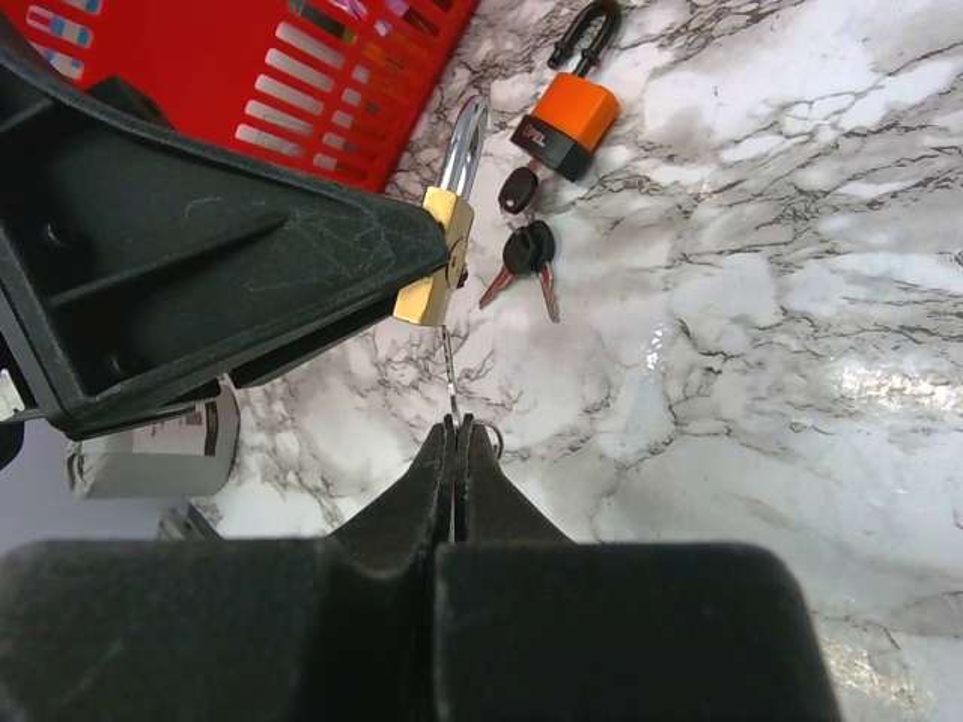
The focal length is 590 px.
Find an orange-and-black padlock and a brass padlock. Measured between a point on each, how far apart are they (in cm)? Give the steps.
Orange-and-black padlock: at (577, 109), depth ≈ 27.4 cm
Brass padlock: at (423, 301), depth ≈ 13.4 cm
Offset across the image ≈ 11.9 cm
Depth offset = 27.4 - 13.4 = 14.0 cm
Straight-line distance = √(offset across the image² + depth offset²) = √(11.9² + 14.0²) = 18.4 cm
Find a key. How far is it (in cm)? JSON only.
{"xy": [530, 247], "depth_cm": 29.3}
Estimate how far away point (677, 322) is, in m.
0.242
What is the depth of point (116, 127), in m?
0.121
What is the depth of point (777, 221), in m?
0.219
